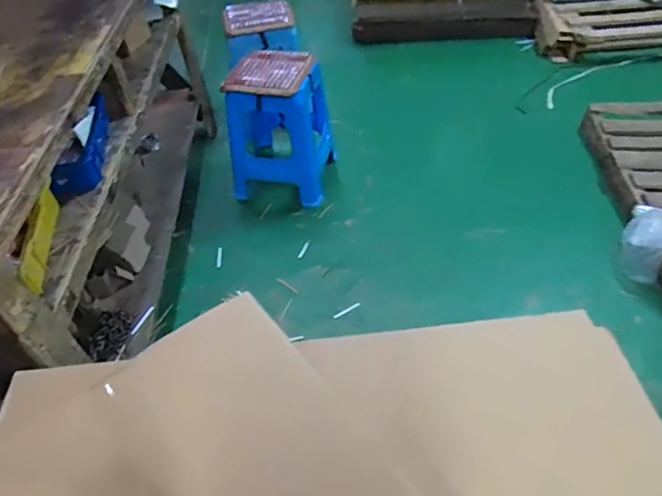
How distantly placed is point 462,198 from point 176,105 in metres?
1.20

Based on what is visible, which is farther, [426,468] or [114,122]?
[114,122]

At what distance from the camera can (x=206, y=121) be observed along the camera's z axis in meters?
2.12

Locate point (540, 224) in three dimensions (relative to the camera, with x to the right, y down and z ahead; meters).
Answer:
(0.744, -0.084, 1.853)

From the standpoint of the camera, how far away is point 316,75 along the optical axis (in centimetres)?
180.0

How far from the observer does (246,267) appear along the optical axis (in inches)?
67.34

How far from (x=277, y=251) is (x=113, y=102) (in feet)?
2.33

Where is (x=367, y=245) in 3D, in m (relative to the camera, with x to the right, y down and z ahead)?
(0.123, -0.008, 1.735)

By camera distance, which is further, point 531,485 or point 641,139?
point 641,139

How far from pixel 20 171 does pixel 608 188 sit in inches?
70.97

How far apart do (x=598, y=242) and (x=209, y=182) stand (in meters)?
1.51

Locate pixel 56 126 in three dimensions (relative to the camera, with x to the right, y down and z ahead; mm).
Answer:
(-540, -239, 974)

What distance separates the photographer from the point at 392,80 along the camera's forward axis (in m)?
2.51

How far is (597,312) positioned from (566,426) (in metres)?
1.02

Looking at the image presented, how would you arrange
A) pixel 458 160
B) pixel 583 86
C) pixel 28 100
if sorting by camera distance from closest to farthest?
pixel 28 100
pixel 458 160
pixel 583 86

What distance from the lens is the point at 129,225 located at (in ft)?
4.58

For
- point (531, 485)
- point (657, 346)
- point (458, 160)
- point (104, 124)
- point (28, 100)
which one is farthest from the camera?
point (458, 160)

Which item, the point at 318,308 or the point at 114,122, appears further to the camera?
the point at 318,308

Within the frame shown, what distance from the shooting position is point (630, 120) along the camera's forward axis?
78.81 inches

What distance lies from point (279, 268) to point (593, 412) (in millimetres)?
1144

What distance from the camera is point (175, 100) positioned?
201.9 cm

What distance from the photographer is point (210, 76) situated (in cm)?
272.2

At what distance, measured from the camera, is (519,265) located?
166.3 centimetres
